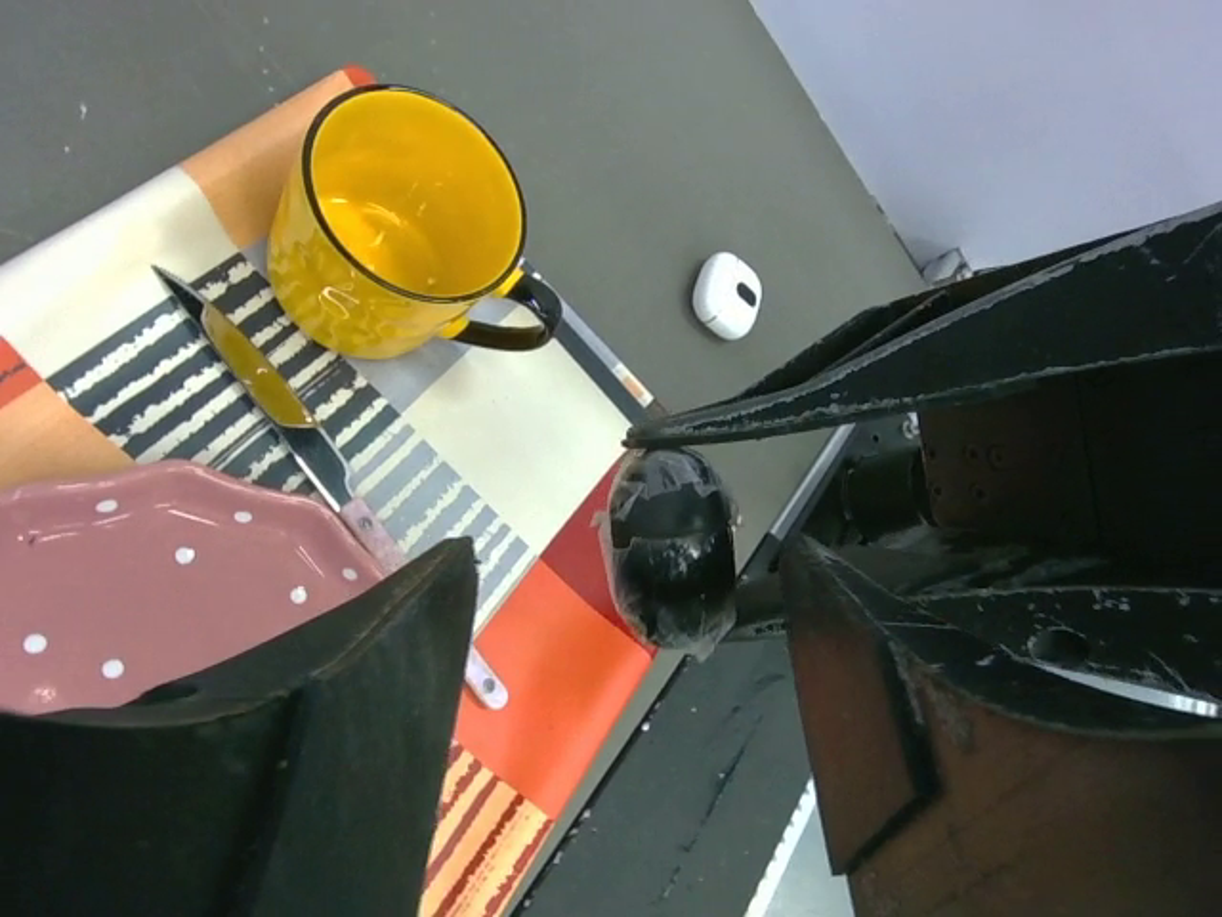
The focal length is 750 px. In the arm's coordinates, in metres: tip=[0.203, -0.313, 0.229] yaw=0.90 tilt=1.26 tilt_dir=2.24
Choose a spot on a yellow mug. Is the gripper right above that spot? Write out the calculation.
Yellow mug: pixel (401, 214)
Spot straight below the gripper: (625, 555)
Gap right in the image ≈ -0.001 m
Gap up in the image ≈ 0.193 m
Image right, in the arm's axes = (cos(yaw), sin(yaw)) = (cos(0.90), sin(0.90)) = (0.622, 0.783)
Image up, in the arm's axes = (-sin(yaw), cos(yaw)) = (-0.783, 0.622)
Move = gap right × image right + gap up × image up = -0.001 × (0.622, 0.783) + 0.193 × (-0.783, 0.622) = (-0.152, 0.119) m
Goal = tip + move = (0.203, -0.313) + (-0.152, 0.119) = (0.051, -0.194) m
Distance to move = √((-0.152)² + 0.119²) = 0.193 m
Lined up (within 0.02 m)? 0.193 ≥ 0.02, so no
